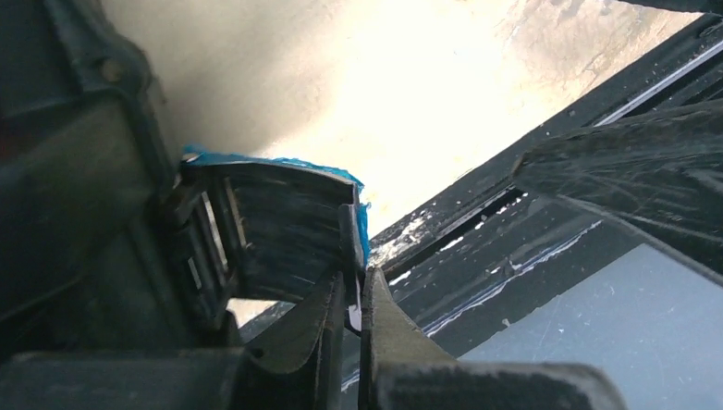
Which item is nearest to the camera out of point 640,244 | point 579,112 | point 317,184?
point 317,184

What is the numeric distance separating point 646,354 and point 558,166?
437 millimetres

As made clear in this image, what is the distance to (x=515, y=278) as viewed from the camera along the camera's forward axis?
310 mm

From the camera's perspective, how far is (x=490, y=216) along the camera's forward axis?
28.3 cm

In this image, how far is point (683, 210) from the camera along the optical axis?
0.289 feet

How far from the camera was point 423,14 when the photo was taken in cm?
21.1

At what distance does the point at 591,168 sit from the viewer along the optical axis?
0.287 ft

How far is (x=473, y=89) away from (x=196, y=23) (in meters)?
0.15

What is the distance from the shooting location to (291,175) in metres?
0.15

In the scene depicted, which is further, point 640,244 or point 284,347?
point 640,244

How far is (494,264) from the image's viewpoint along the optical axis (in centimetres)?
30.2

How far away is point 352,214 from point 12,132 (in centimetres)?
8.3

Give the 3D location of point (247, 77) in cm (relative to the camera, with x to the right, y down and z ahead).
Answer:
(-5.9, -6.7, 21.0)

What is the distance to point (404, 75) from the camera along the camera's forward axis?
22.5cm

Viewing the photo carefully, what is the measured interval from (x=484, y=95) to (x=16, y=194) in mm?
227

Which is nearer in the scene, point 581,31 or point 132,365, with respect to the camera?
point 132,365

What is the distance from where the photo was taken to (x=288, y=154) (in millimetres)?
234

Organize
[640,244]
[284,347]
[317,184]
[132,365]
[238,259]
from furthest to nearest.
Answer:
[640,244], [238,259], [317,184], [284,347], [132,365]

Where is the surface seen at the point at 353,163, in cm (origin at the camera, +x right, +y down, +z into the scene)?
(-0.5, -2.6, 24.5)

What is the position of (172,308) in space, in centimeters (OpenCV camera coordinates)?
(-6.1, 3.4, 13.1)

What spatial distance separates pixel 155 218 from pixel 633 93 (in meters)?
0.29

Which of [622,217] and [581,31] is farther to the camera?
[581,31]
